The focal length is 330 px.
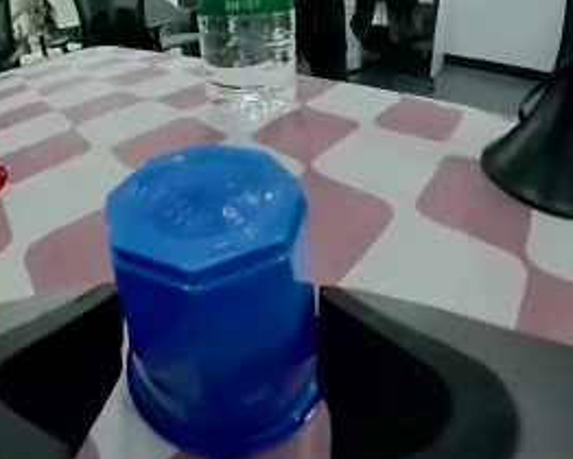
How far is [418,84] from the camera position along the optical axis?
2.089 m

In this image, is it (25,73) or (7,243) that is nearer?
(7,243)

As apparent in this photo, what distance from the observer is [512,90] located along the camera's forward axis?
2.030 m

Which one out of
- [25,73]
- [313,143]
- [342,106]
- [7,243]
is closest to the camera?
[7,243]

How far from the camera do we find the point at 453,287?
0.143 meters

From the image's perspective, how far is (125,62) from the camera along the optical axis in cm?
42.2

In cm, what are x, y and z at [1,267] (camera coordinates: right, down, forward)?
(-14.3, 3.0, 13.7)

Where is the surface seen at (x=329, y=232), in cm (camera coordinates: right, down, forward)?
(2.1, 0.2, 16.9)

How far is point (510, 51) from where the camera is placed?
210.0cm

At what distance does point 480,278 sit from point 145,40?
6.610 feet

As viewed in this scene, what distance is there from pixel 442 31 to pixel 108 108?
2.755 meters

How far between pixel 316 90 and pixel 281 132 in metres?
0.098

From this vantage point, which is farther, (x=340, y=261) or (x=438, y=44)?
(x=438, y=44)

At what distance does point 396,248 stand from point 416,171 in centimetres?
7.1

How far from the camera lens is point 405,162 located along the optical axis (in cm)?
21.5

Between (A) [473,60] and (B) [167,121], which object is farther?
(A) [473,60]

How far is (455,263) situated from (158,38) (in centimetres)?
180.9

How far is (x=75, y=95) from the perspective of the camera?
323mm

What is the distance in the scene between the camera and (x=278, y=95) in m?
0.256

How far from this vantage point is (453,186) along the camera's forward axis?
19.4 cm

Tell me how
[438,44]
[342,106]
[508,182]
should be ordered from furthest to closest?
[438,44] → [342,106] → [508,182]

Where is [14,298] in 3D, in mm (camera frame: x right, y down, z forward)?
(-122, 40, 126)

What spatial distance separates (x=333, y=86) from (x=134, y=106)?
8.29 inches
